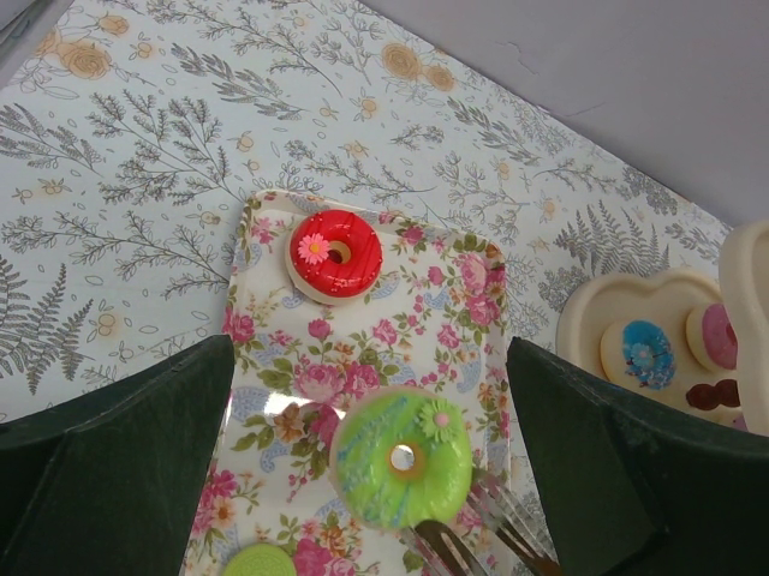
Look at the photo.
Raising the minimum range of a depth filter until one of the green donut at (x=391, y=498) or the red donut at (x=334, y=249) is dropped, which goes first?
the green donut

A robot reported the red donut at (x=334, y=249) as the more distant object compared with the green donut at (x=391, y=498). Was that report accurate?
yes

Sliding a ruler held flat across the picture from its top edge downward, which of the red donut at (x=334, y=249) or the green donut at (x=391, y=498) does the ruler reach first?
the red donut

